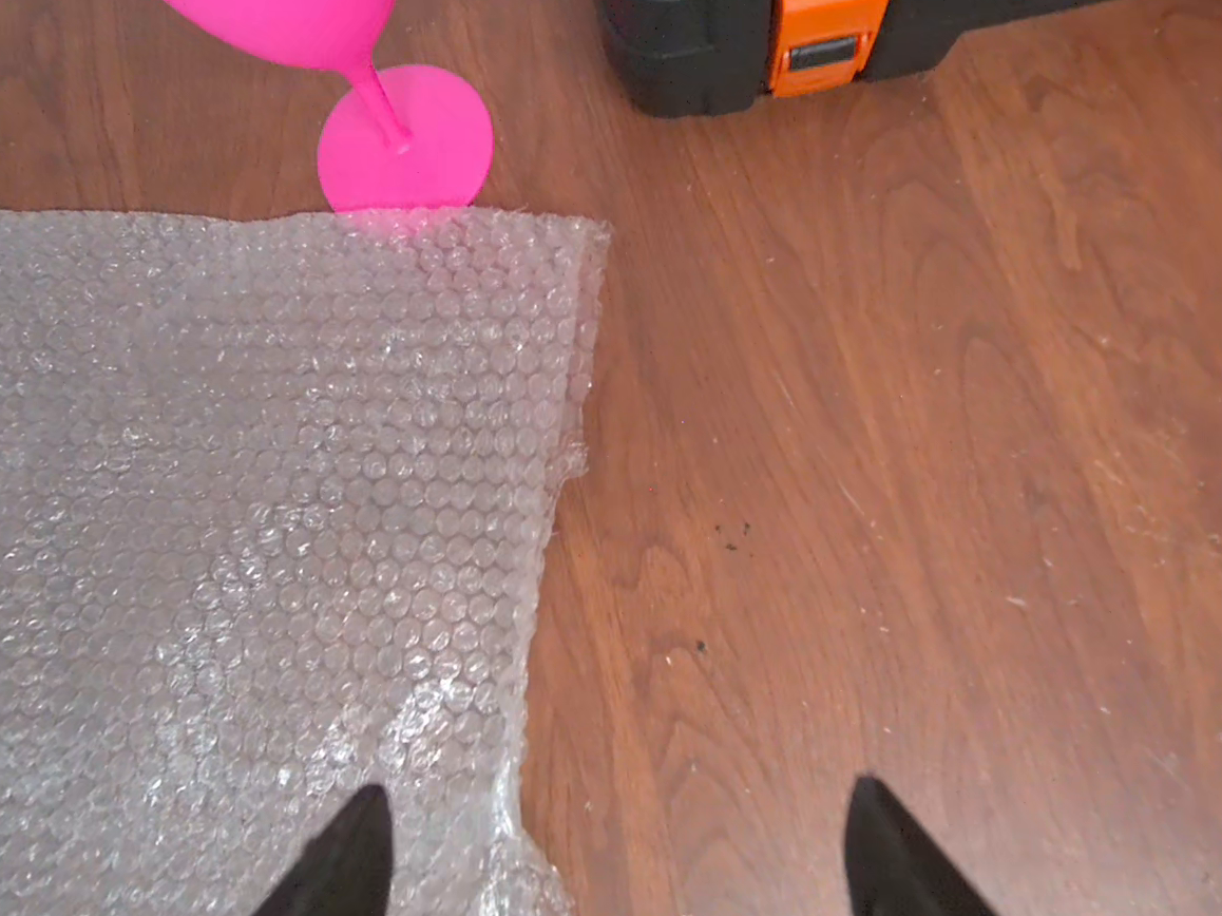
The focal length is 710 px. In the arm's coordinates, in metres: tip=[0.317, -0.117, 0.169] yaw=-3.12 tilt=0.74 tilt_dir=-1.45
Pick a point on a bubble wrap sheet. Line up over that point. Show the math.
Bubble wrap sheet: pixel (102, 568)
Spot straight below the gripper: (666, 678)
Gap right in the image ≈ -0.208 m
Gap up in the image ≈ 0.036 m
Image right, in the arm's axes = (cos(yaw), sin(yaw)) = (cos(-3.12), sin(-3.12)) = (-1.000, -0.022)
Image up, in the arm's axes = (-sin(yaw), cos(yaw)) = (0.022, -1.000)
Move = gap right × image right + gap up × image up = -0.208 × (-1.000, -0.022) + 0.036 × (0.022, -1.000) = (0.209, -0.031) m
Goal = tip + move = (0.317, -0.117) + (0.209, -0.031) = (0.526, -0.148) m
Distance to move = √(0.209² + (-0.031)²) = 0.211 m
Already lined up (within 0.02 m)? 0.211 ≥ 0.02, so no
